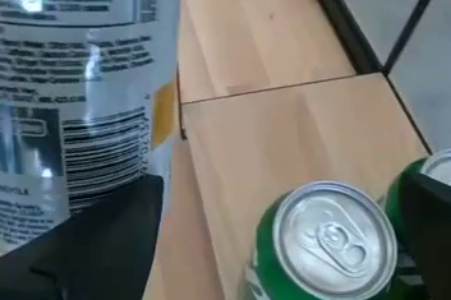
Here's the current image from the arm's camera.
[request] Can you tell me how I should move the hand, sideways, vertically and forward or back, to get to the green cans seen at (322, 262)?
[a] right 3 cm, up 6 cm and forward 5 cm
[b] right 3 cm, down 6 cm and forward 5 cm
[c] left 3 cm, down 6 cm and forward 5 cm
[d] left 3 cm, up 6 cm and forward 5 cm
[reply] b
